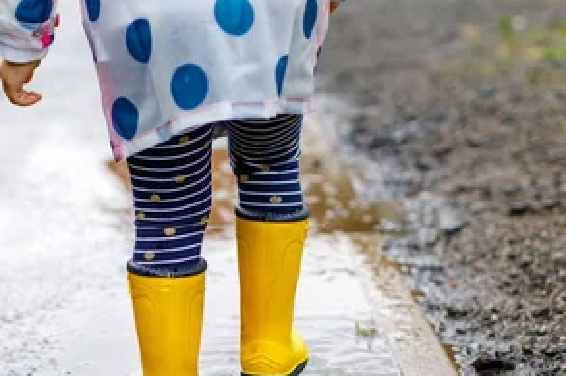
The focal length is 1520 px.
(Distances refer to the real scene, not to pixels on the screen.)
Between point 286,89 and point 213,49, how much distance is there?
22 cm

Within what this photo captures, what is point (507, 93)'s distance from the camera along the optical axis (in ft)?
23.5

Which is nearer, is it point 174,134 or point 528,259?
point 174,134

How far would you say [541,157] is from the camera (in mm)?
5866

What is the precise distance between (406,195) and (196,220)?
247cm

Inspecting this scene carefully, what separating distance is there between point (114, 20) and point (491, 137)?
138 inches

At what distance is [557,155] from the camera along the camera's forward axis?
19.2 ft

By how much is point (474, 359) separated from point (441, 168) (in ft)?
7.31

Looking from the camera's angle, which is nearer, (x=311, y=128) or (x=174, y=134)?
(x=174, y=134)

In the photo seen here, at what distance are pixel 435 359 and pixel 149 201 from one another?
965 mm

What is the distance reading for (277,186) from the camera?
343cm

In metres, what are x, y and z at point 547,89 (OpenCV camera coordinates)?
(1.22, -0.45, 7.11)

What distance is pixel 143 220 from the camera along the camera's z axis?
10.6 feet

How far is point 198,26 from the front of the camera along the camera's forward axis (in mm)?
2999

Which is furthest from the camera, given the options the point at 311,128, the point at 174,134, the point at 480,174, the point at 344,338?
the point at 311,128

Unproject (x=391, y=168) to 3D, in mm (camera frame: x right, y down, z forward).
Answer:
(433, -77, 6120)

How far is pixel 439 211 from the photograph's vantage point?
17.6ft

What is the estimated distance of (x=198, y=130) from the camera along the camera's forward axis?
3161 mm

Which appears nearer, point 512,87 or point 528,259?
point 528,259

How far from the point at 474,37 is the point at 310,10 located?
6.09 meters

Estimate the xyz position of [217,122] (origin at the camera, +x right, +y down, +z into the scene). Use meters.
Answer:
(-0.13, -0.13, 3.07)

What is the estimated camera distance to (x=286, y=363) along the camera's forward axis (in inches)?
138

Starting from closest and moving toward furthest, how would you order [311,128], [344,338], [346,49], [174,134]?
[174,134], [344,338], [311,128], [346,49]
